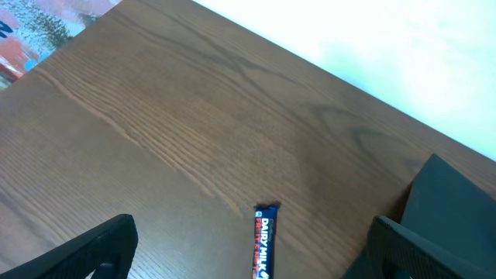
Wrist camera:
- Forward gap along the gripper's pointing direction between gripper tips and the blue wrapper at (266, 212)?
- about 0.23 meters
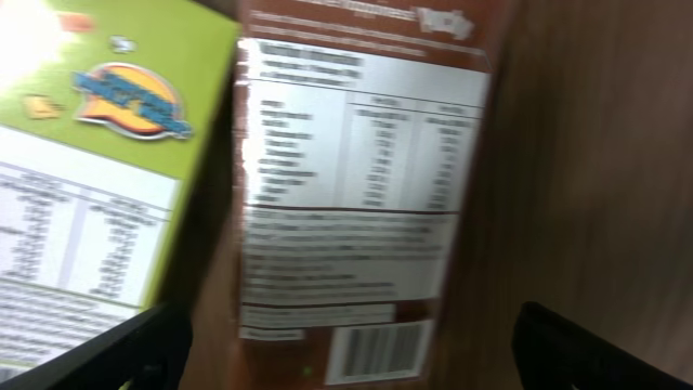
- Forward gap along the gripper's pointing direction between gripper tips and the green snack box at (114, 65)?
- about 0.02 meters
